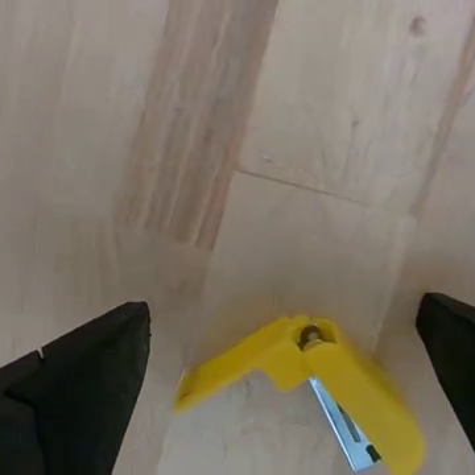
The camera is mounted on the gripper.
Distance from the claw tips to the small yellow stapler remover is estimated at 0.023 m.
